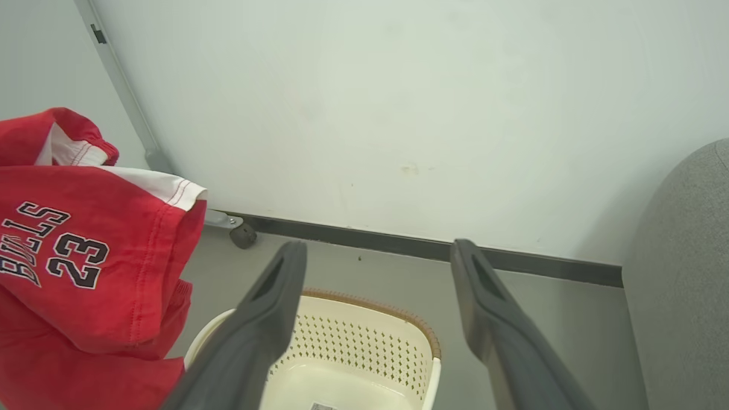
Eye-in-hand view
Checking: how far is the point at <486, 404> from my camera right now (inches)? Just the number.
18.5
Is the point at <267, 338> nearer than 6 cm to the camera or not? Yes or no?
no
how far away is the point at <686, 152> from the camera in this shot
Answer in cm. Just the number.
45.7
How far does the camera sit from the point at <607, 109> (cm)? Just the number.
47.6
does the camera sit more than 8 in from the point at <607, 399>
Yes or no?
yes
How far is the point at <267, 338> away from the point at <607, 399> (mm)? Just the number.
550
